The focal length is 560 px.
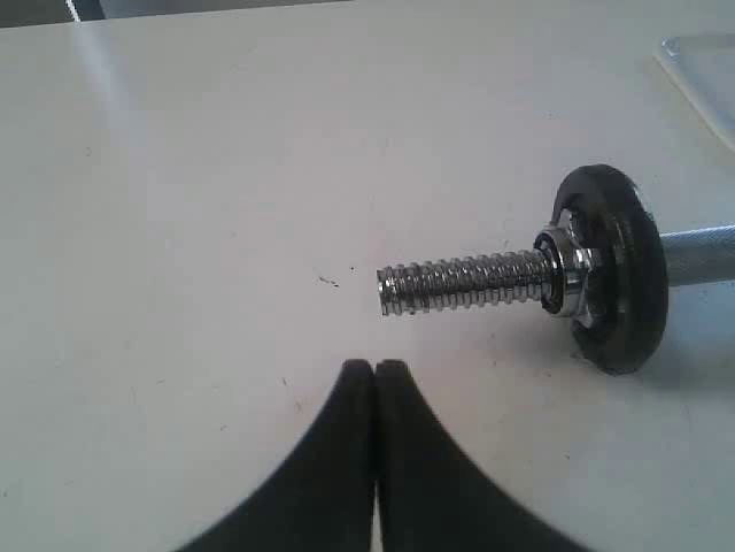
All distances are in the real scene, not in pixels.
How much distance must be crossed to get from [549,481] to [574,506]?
0.012m

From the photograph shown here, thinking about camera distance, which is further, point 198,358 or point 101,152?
point 101,152

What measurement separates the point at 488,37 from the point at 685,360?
1.261 ft

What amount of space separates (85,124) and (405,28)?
0.316 m

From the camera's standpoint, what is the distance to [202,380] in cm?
27.0

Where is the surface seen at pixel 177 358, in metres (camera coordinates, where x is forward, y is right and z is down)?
(0.280, -0.093, 0.053)

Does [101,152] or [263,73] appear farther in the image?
[263,73]

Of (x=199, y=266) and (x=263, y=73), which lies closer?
(x=199, y=266)

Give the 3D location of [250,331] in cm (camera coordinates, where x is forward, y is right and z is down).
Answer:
(29.0, -5.9, 4.2)

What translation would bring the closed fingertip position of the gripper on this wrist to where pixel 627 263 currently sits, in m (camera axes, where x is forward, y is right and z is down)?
(0.089, 0.094, -0.027)

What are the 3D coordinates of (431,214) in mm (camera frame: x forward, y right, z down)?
(354, 41, -23)

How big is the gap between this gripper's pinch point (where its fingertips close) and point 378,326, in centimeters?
16.9

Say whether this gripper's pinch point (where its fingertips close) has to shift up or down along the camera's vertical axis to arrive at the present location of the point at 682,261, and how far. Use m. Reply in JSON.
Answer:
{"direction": "up", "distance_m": 0.027}

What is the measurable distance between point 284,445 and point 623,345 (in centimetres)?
14.4

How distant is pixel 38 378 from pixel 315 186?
19.5 centimetres

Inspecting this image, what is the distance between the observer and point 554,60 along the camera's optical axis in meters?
0.503

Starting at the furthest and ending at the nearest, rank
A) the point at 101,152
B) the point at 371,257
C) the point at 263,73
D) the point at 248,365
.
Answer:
the point at 263,73, the point at 101,152, the point at 371,257, the point at 248,365

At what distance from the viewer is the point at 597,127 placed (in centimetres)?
41.7

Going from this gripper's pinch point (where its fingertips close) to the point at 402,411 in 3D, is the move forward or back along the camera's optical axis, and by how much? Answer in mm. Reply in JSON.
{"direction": "back", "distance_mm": 27}

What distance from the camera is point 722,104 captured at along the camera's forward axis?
42.7 centimetres

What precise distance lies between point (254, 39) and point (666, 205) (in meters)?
0.419

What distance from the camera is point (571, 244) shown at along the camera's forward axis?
0.763 feet

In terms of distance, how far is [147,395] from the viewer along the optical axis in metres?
0.265

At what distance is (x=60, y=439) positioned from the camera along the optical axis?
0.821ft

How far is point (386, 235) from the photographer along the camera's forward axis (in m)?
0.342

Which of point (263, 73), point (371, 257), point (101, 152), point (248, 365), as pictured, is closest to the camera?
point (248, 365)

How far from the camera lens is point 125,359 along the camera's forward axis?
28.2cm
